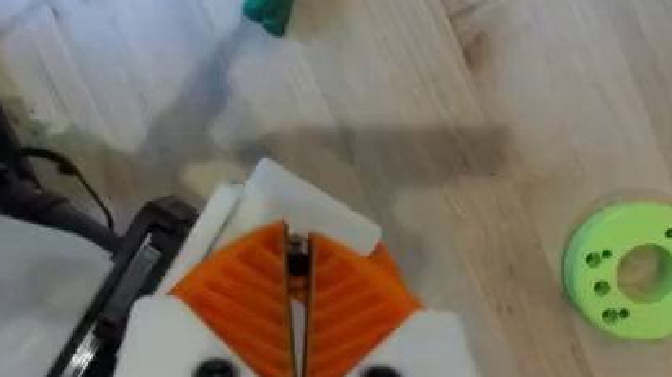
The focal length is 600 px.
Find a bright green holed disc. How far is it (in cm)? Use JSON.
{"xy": [646, 314], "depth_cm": 37.5}
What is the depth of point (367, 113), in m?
0.39
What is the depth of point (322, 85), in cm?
38.4
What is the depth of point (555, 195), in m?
0.39
